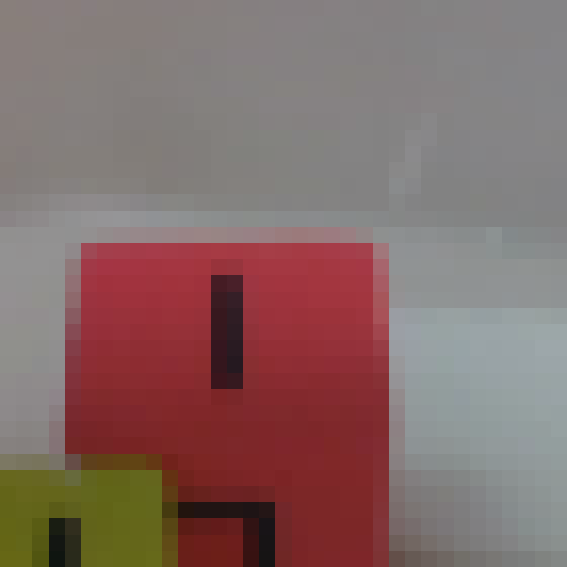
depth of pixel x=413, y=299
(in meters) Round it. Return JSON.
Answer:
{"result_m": 0.24}
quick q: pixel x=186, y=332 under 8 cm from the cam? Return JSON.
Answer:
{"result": false}
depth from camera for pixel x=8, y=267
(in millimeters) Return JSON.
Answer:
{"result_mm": 247}
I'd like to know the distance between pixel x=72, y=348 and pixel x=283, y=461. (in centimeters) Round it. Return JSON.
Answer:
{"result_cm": 3}
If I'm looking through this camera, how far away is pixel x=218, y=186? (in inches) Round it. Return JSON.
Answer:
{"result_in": 10}
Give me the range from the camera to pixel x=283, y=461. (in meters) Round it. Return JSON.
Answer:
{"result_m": 0.17}
